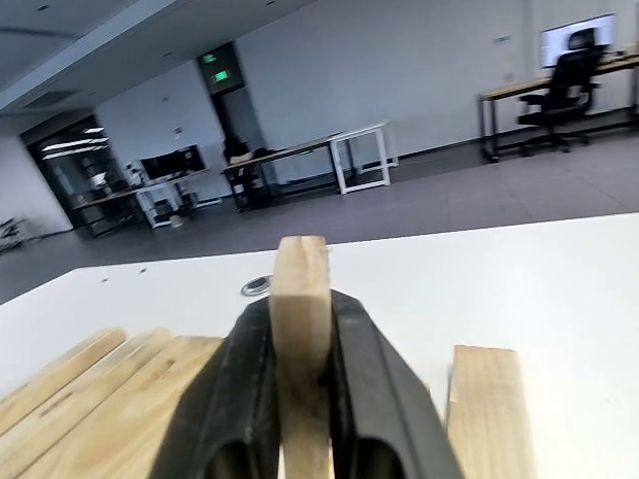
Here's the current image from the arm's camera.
How much farther from the viewer is pixel (100, 399) than pixel (308, 421) in cm? Tell me briefly. -> Just about 19.0 centimeters.
what is distance of the short crossbar at (300, 321) to the camera
(Unit: cm) Tell me briefly. -> The depth is 6.4 centimeters.
Verify: pixel (239, 342) has smaller depth from the camera than pixel (96, 411). -> Yes
What's the straight distance from the short crossbar at (300, 321) over to pixel (100, 399) in cm? Tell me briefly. -> It comes to 29.7 centimeters.
How far is pixel (258, 369) from me, looking through this camera in cm? Tell me briefly. -> It's 6.0 centimeters away.
